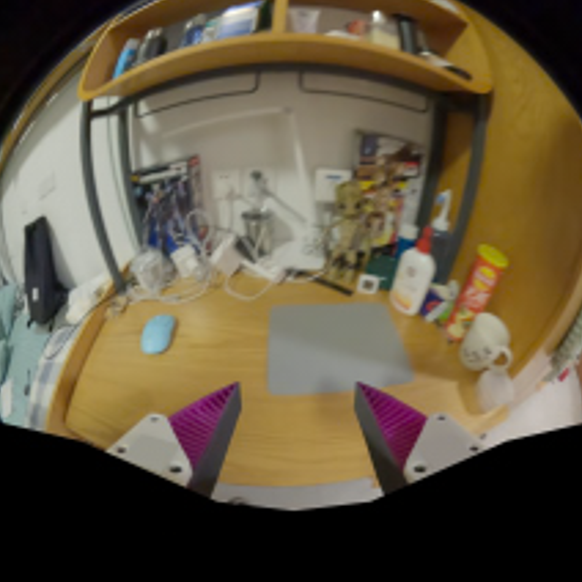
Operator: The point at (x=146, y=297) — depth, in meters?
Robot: Somewhere near 0.544 m.
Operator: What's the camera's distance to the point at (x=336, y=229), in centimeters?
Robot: That's 62.9 cm.
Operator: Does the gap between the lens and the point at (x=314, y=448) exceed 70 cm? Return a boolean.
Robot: False
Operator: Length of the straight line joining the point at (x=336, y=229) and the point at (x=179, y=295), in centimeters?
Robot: I get 44.2 cm.
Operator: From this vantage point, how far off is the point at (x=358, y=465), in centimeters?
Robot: 26.6 cm.
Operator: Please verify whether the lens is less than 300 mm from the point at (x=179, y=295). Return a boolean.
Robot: False
